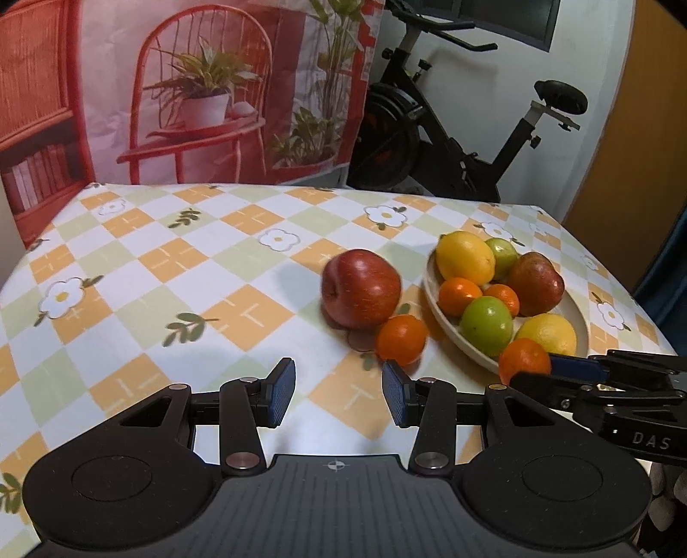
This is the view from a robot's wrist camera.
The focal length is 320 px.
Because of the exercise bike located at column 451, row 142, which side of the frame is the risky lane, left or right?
Right.
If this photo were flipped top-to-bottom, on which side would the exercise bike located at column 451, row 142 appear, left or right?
Right.
